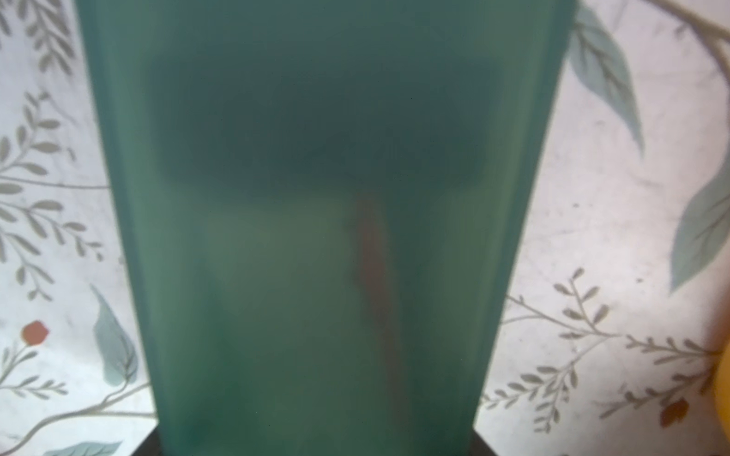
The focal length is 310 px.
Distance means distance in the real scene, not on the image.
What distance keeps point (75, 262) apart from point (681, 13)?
15.0 cm

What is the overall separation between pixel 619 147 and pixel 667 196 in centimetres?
1.8

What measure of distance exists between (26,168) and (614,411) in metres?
0.17

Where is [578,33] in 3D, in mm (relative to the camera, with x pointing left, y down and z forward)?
(-44, -38, 75)

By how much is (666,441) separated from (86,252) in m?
0.18

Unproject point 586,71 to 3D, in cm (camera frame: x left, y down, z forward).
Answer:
(-4.7, -3.2, 7.7)

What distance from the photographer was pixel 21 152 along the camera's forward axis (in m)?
0.07

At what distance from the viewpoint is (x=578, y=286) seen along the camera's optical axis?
0.09m

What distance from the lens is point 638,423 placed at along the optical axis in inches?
4.14

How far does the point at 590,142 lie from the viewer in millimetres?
81

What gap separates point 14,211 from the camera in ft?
0.22

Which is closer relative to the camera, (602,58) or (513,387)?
(602,58)

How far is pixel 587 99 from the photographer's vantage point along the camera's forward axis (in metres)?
0.08

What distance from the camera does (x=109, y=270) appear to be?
0.07m

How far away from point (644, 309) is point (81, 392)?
0.549 ft

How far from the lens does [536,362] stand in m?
0.10

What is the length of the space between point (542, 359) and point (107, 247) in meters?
0.12

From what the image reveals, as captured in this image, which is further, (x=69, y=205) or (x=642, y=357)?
(x=642, y=357)

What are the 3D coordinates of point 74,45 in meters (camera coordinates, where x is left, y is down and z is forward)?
(0.064, -0.038, 0.061)

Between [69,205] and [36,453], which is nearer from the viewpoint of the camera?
[69,205]

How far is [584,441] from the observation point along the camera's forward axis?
0.347 feet
